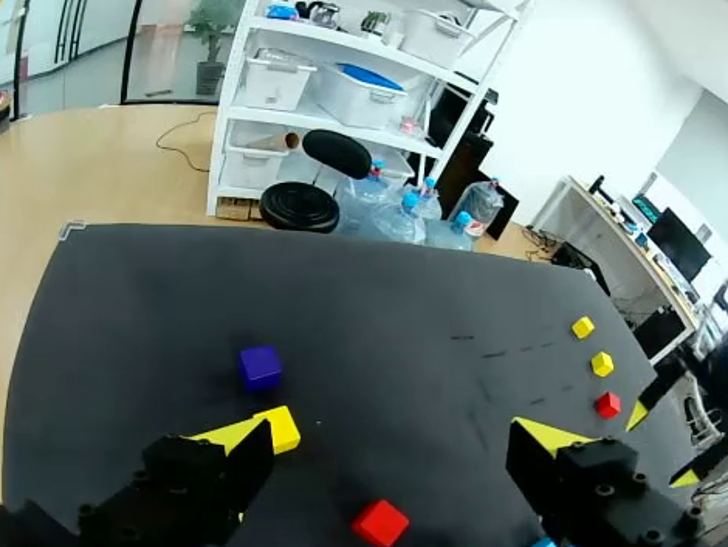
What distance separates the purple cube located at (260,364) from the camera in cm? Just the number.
26.1
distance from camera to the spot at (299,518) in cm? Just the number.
20.0
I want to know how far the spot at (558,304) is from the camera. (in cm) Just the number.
57.9
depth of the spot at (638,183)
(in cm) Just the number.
251.5
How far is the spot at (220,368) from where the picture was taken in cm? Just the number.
27.3
